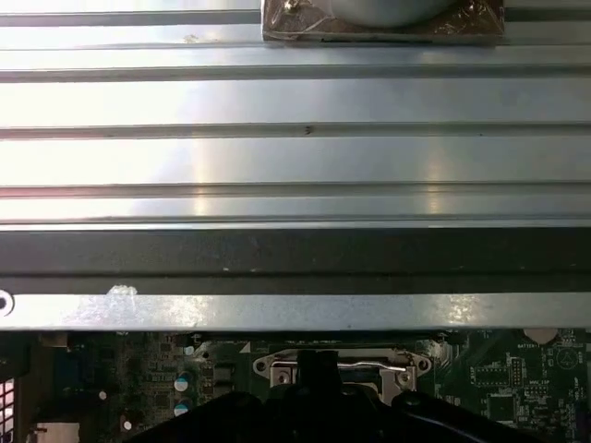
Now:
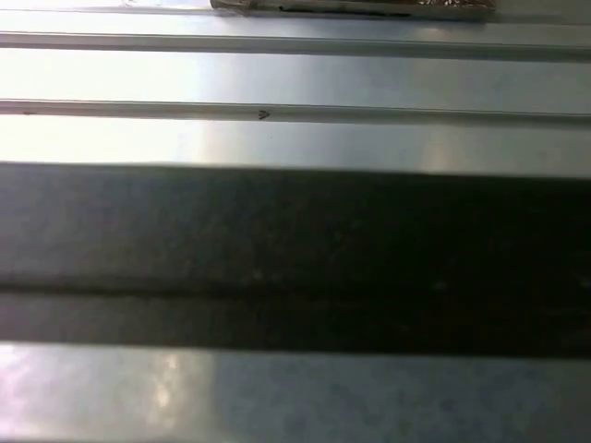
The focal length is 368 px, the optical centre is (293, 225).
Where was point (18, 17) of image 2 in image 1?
[98, 56]
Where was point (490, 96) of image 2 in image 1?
[501, 109]
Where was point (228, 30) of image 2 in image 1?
[277, 60]
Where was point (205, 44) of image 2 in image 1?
[258, 72]
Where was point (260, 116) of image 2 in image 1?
[306, 132]
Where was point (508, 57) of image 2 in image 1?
[515, 75]
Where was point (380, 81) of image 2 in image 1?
[408, 100]
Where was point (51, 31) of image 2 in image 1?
[126, 66]
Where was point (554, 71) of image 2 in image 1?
[554, 86]
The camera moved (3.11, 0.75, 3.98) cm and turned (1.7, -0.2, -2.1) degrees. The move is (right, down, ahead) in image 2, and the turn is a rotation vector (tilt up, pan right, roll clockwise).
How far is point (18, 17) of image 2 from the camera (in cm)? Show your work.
Match in image 1: (98, 56)
Lens distortion: small
With the camera's turn undone = (98, 56) rotated by (-1.7, 0.2, 2.1) degrees = (108, 62)
Shift in x = 108 - 18 = 90 px
Pixels from centre = 108 - 293 = -185 px
Depth = (focal length · move right - pixels from centre · move ahead) / shift = (368 · 3.11 - (-185) · 3.98) / 90 = (1144.48 - (-736.3)) / 90 = 1880.78 / 90 = 20.9 cm
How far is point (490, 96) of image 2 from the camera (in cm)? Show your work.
Match in image 1: (501, 109)
Lens distortion: small
With the camera's turn undone = (501, 109) rotated by (-1.7, 0.2, 2.1) degrees = (505, 128)
Shift in y = 128 - 96 = 32 px
Pixels from centre = 128 - 225 = -97 px
Depth = (focal length · move down - pixels from centre · move ahead) / shift = (368 · 0.75 - (-97) · 3.98) / 32 = (276 - (-386.06)) / 32 = 662.06 / 32 = 20.7 cm
